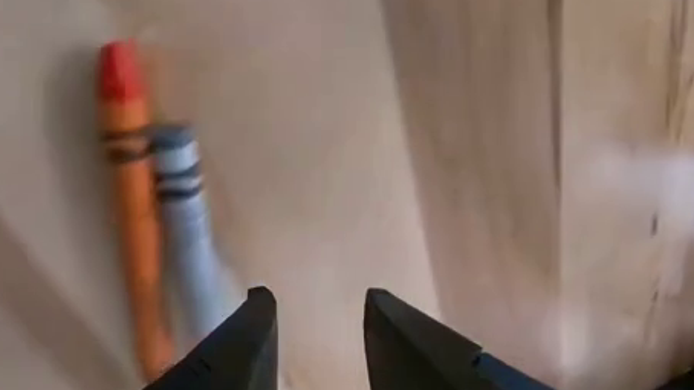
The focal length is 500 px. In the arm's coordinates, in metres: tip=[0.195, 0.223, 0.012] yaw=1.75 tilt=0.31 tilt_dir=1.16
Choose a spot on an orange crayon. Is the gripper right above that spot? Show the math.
Orange crayon: pixel (124, 109)
Going straight down, the gripper lands at: (302, 257)
Error right in the image: about -0.037 m
Error up in the image: about 0.044 m
Image right, in the arm's axes = (cos(yaw), sin(yaw)) = (cos(1.75), sin(1.75)) = (-0.178, 0.984)
Image up, in the arm's axes = (-sin(yaw), cos(yaw)) = (-0.984, -0.178)
Move = error right * image right + error up * image up = -0.037 * (-0.178, 0.984) + 0.044 * (-0.984, -0.178) = (-0.037, -0.044) m
New position = tip + move = (0.195, 0.223) + (-0.037, -0.044) = (0.158, 0.179) m
Length of the move = sqrt((-0.037)^2 + (-0.044)^2) = 0.057 m
Lined up (within 0.02 m)? 0.057 >= 0.02, so no
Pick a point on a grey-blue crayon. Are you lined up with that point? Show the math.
Grey-blue crayon: pixel (196, 265)
Going straight down, the gripper lands at: (302, 257)
Error right in the image: about -0.027 m
Error up in the image: about 0.008 m
Image right, in the arm's axes = (cos(yaw), sin(yaw)) = (cos(1.75), sin(1.75)) = (-0.178, 0.984)
Image up, in the arm's axes = (-sin(yaw), cos(yaw)) = (-0.984, -0.178)
Move = error right * image right + error up * image up = -0.027 * (-0.178, 0.984) + 0.008 * (-0.984, -0.178) = (-0.003, -0.028) m
New position = tip + move = (0.195, 0.223) + (-0.003, -0.028) = (0.192, 0.195) m
Length of the move = sqrt((-0.003)^2 + (-0.028)^2) = 0.028 m
Lined up (within 0.02 m)? 0.028 >= 0.02, so no
